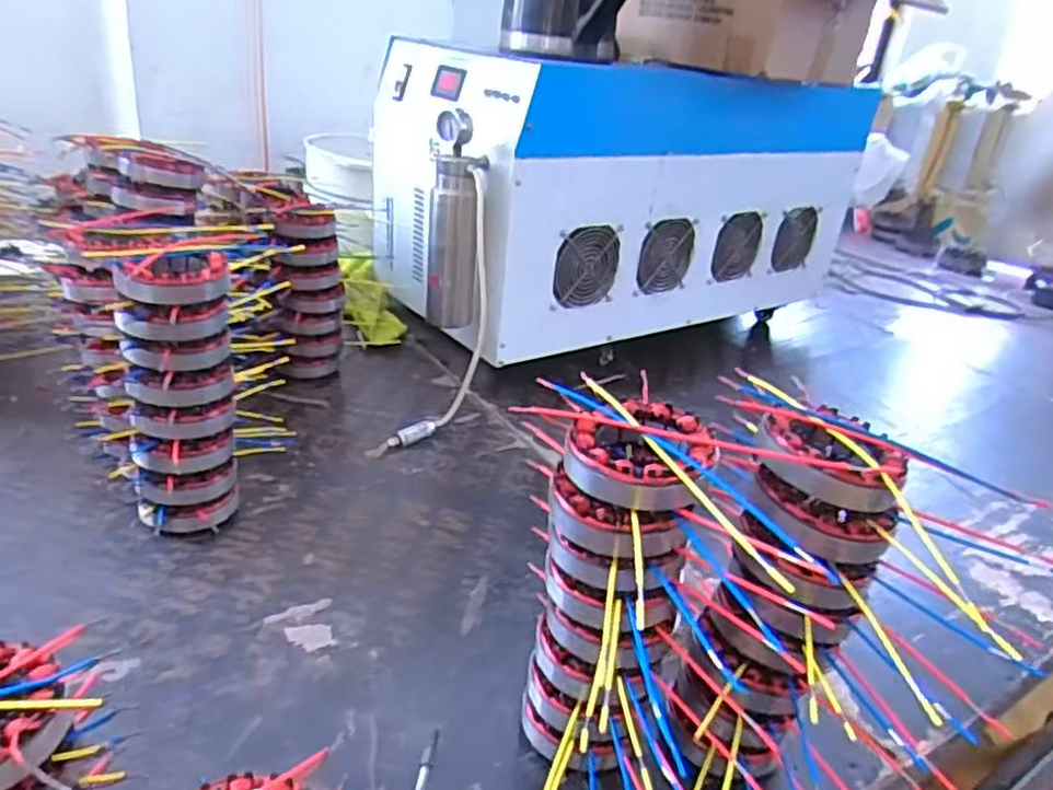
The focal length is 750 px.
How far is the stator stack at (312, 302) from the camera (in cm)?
97.5
